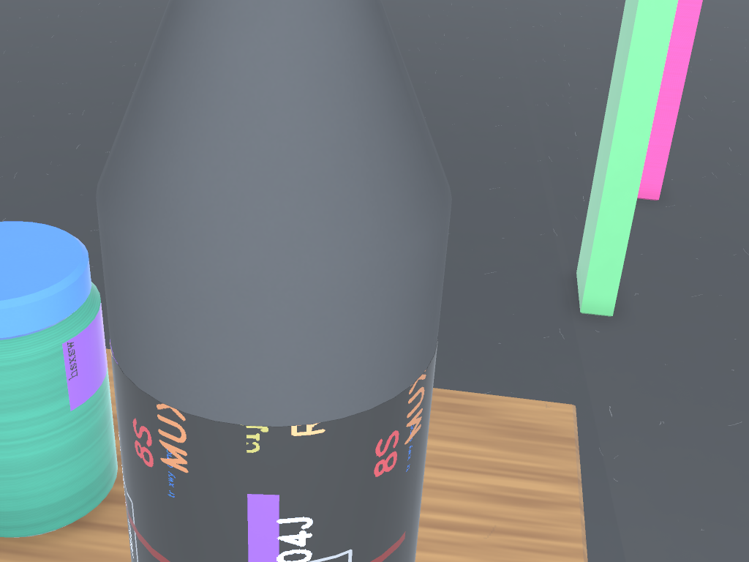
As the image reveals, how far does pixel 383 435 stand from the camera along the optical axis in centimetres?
21.4

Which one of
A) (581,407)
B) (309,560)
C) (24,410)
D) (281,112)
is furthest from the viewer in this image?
(581,407)

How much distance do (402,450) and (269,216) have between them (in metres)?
0.07

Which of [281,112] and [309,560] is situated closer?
[281,112]

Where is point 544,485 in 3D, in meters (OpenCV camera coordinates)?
(0.071, 0.085, 0.412)

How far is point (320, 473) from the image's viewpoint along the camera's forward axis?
209 mm

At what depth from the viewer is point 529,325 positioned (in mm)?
1657

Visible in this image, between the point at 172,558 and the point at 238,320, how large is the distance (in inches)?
2.84

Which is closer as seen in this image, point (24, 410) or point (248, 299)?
point (248, 299)

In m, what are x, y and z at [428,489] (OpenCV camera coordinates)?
(0.022, 0.086, 0.406)

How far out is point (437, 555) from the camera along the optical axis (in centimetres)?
37.5

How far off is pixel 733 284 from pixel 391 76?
175.0cm

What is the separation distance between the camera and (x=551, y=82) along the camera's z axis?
2.74 m

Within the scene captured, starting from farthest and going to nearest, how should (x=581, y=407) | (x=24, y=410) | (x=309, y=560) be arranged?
(x=581, y=407)
(x=24, y=410)
(x=309, y=560)

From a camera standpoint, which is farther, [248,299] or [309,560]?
[309,560]

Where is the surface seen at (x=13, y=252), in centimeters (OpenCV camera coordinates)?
(-12.6, -1.0, 34.7)

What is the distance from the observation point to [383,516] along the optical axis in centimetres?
22.8

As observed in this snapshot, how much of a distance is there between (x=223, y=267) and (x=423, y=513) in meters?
0.24

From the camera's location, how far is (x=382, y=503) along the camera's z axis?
0.23m

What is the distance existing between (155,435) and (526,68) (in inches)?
108.11

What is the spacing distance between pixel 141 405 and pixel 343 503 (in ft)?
0.16

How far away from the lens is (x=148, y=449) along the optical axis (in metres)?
0.22

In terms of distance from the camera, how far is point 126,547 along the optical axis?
37.0 cm
